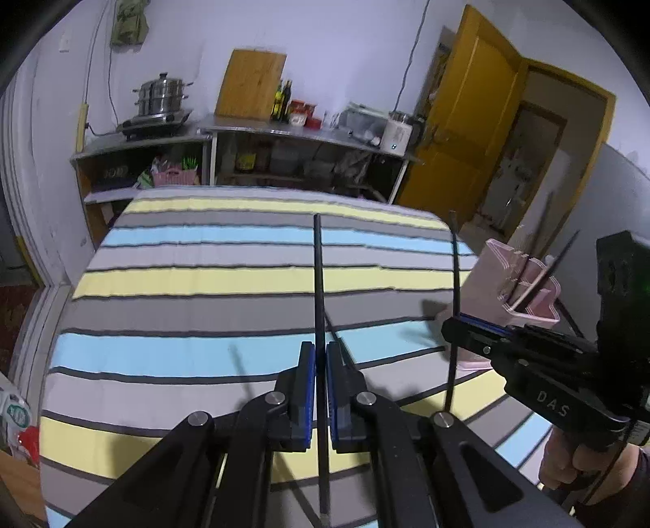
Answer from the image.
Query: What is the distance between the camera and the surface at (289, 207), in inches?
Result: 18.2 in
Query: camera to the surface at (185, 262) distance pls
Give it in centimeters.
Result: 29.5 cm
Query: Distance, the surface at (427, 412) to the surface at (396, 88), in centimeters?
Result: 182.5 cm
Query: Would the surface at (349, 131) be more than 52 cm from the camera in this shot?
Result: yes
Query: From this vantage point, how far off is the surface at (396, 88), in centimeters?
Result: 124.8 cm
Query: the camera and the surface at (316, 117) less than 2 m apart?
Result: yes
